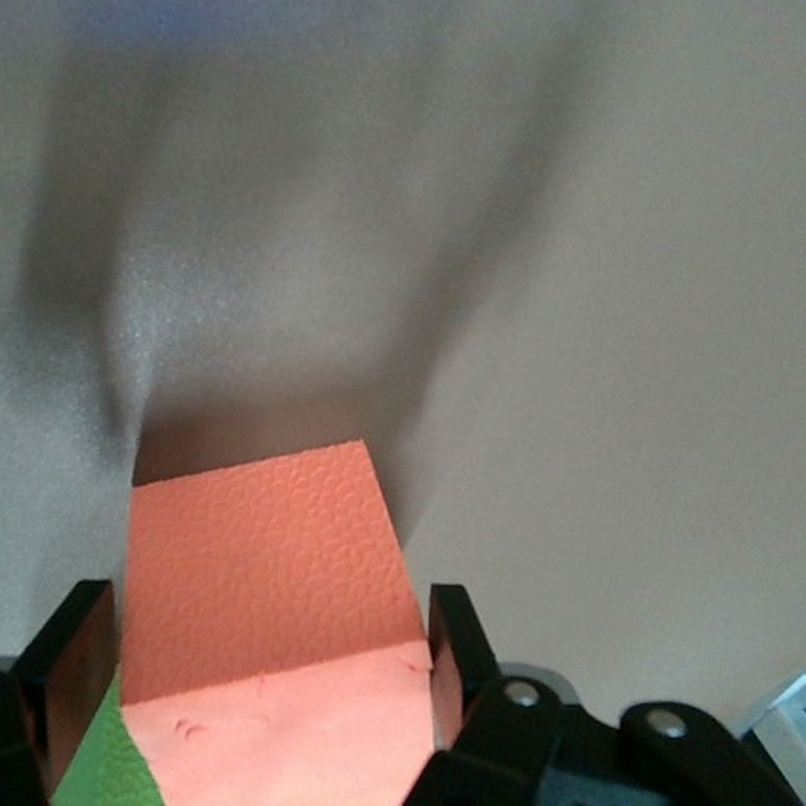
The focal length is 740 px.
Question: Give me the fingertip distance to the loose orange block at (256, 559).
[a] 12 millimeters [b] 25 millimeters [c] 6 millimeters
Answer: b

